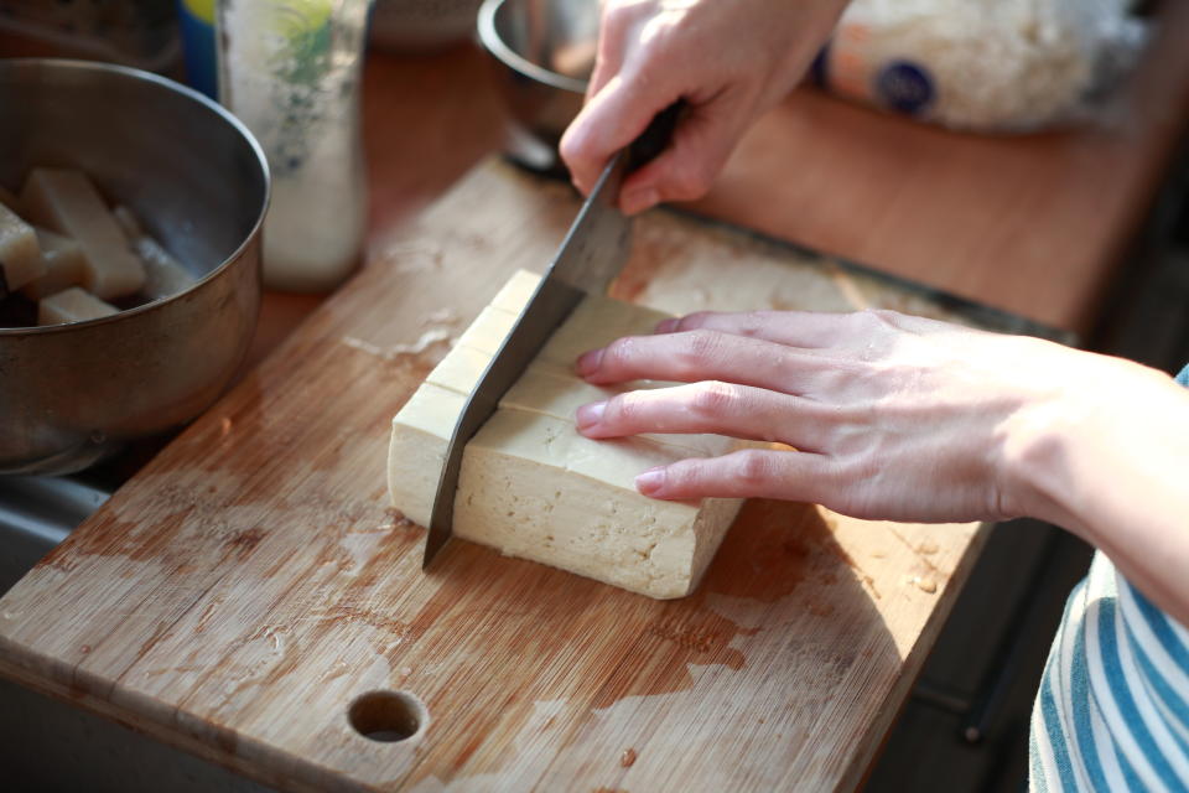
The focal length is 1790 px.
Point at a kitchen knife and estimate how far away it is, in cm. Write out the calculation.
Location: (551, 306)
Edge pixels: (421, 566), (678, 102)
Size in pixels = sqrt((678 - 421)^2 + (566 - 102)^2) = 530 px
True size ≈ 20.0 cm
Distance from the camera = focal length * true size / size in pixels = 1790 * 20.0 / 530 = 67.5 cm
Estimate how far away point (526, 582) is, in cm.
64.3
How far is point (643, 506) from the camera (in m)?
0.62
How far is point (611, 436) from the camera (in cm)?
63.3
